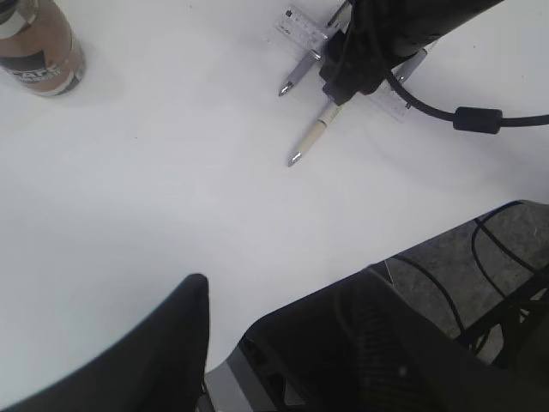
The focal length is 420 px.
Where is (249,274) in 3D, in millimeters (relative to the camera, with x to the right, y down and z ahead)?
(-25, 77, 396)

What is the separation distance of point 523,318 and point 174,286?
40.7 cm

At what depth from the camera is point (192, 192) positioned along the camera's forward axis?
387 mm

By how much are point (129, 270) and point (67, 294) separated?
5.3 centimetres

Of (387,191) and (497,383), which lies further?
(387,191)

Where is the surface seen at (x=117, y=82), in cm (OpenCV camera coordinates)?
(-14.0, -9.7, 37.6)

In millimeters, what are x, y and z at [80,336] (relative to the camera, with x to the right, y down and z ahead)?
(-165, 122, 359)

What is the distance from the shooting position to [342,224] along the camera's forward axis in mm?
421

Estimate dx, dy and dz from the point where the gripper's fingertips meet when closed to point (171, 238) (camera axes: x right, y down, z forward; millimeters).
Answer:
(-96, 10, 260)

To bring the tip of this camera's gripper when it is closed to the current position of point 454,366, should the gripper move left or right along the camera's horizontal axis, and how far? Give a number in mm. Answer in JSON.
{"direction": "right", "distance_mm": 29}

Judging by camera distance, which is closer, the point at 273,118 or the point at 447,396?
the point at 447,396

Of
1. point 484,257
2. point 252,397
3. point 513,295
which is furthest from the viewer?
point 484,257

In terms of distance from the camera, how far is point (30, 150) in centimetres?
35.7

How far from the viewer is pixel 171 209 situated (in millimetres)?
382

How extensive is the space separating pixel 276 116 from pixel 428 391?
0.36 m

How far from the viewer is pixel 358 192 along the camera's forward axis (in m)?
0.43

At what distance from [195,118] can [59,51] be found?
0.12 meters

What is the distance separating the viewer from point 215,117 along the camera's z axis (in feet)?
1.30

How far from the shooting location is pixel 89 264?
0.36 meters

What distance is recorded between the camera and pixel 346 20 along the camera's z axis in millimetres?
426

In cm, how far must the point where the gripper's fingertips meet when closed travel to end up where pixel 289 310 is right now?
30.1

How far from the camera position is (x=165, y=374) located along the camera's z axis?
79 mm

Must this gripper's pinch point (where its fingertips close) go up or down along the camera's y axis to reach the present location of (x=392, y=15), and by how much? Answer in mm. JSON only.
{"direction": "up", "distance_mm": 141}

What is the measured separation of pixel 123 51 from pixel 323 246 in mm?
258

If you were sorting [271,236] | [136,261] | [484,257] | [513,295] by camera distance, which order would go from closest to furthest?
1. [136,261]
2. [271,236]
3. [513,295]
4. [484,257]

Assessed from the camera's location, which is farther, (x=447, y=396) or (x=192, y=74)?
(x=192, y=74)

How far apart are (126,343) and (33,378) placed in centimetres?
34.0
